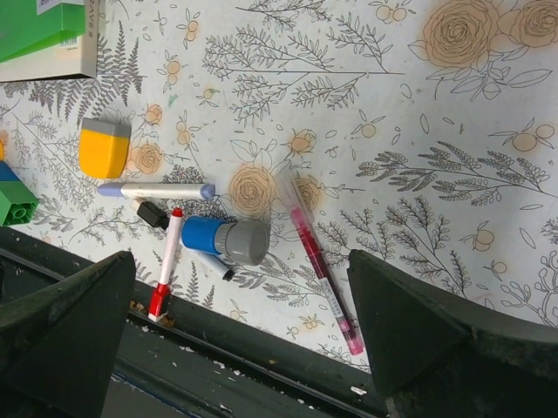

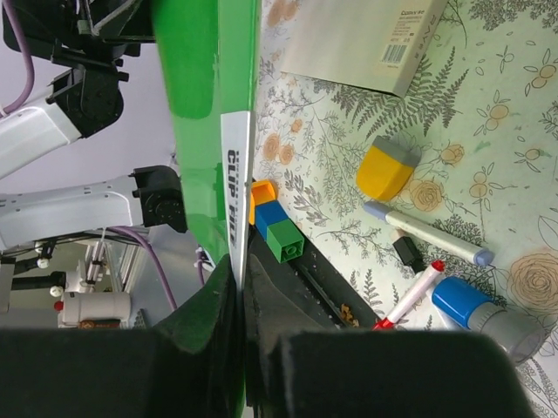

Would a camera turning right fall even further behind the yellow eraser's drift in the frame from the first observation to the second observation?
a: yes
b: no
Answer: b
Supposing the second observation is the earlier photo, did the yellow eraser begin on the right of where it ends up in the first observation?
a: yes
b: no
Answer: a
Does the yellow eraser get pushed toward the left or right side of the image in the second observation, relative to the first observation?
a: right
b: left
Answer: a
